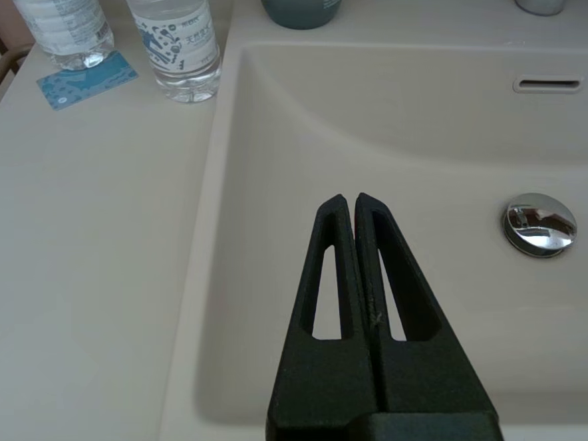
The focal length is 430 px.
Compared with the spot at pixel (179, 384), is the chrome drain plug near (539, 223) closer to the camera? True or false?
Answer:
false
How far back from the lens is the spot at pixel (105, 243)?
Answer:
approx. 34.4 centimeters
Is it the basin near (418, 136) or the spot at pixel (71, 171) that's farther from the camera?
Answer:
the basin near (418, 136)
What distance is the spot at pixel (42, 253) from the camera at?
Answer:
approx. 33.9 centimeters
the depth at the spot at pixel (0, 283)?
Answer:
approx. 32.6 centimeters
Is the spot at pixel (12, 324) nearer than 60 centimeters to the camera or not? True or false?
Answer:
true
